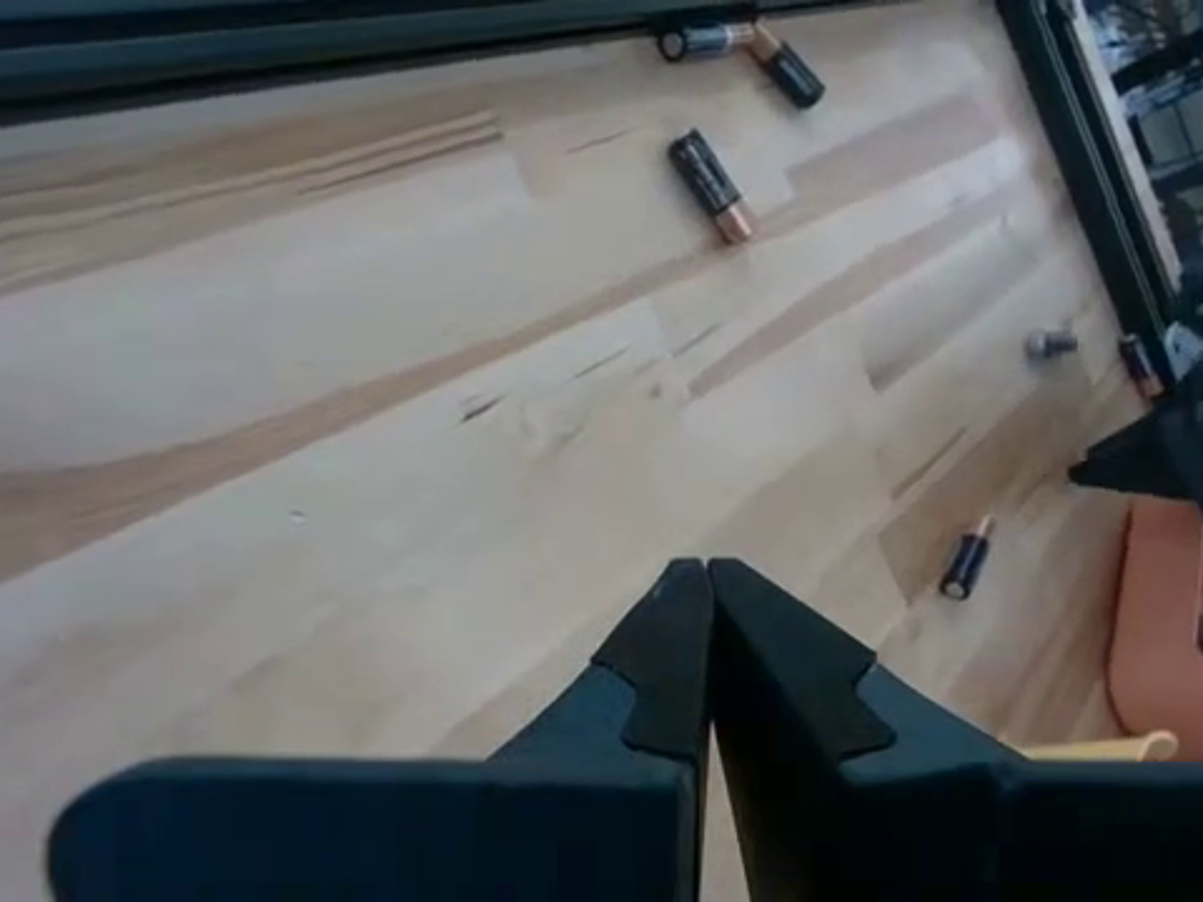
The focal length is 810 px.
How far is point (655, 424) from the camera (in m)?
0.296
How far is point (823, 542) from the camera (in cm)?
34.4
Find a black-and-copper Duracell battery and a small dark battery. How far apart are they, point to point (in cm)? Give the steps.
Black-and-copper Duracell battery: at (695, 161), depth ≈ 32.5 cm
Small dark battery: at (700, 41), depth ≈ 33.9 cm
Offset in the image plane ≈ 5.6 cm
Depth offset = 33.9 − 32.5 = 1.4 cm
Distance = √(offset in the image plane² + depth offset²) = √(5.6² + 1.4²) = 5.8 cm
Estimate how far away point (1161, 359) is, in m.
0.599
